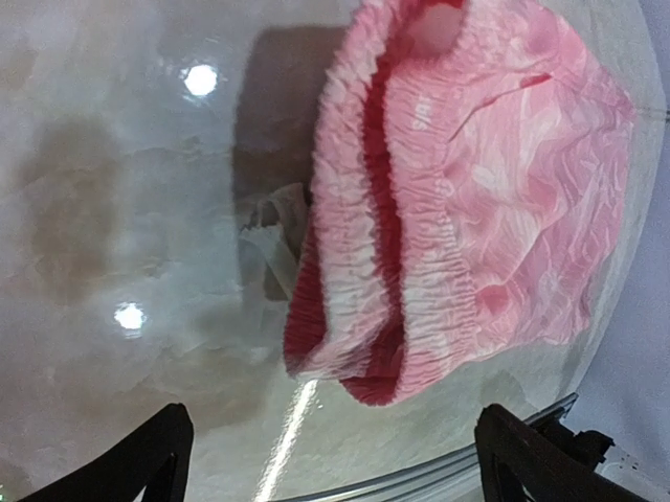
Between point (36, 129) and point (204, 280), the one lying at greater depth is point (204, 280).
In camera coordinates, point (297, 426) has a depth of 7.9 inches.
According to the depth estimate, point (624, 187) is 15.9 inches from the camera.
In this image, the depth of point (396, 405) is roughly 9.7 inches.
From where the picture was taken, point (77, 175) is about 4.2 inches away.
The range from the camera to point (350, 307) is 4.3 inches.
